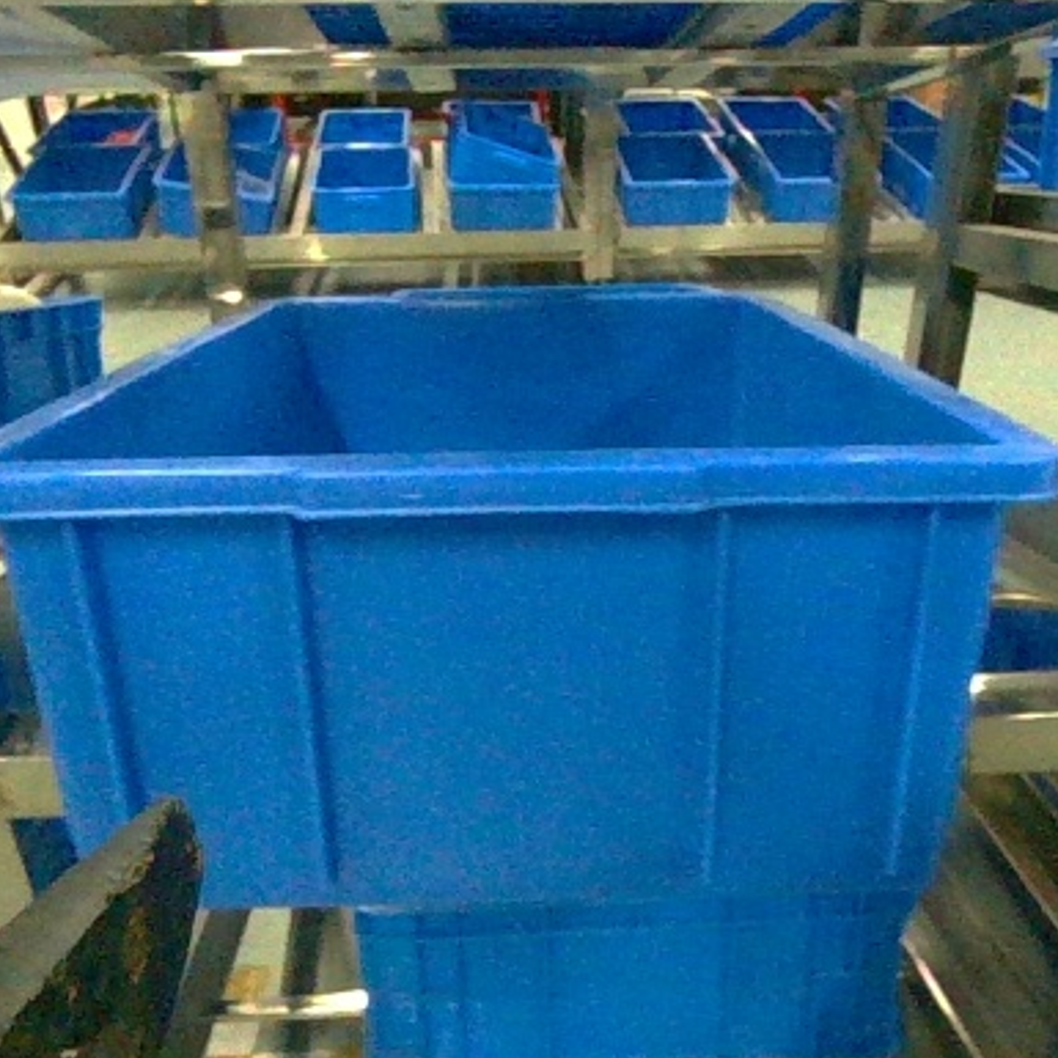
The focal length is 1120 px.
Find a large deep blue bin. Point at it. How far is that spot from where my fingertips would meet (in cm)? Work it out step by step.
Where the fingertips would meet: at (668, 839), depth ≈ 10.0 cm
Large deep blue bin: at (583, 592), depth ≈ 35.0 cm
Forward = object depth - fingertip depth = 35.0 - 10.0 = 25.0 cm
Right of the fingertips ≈ -0.5 cm
Down from the fingertips ≈ -2.1 cm
Total distance = √(forward² + right² + down²) = √(25.0² + (-0.5)² + (-2.1)²) = 25.1 cm
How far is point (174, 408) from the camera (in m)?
0.532
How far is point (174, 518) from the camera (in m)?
0.333
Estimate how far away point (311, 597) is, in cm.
34.7
